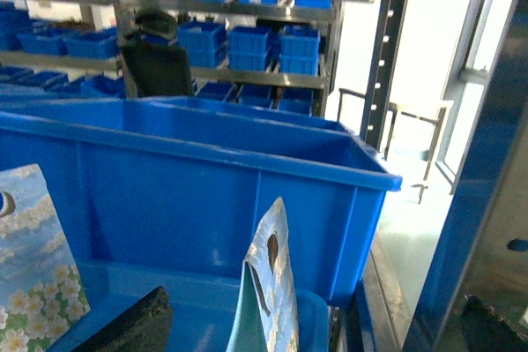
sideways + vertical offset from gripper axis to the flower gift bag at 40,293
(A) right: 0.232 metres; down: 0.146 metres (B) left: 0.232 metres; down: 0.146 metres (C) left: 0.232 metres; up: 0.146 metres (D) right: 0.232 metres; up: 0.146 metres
B
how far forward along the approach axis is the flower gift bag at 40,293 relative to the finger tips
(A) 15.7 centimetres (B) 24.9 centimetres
A
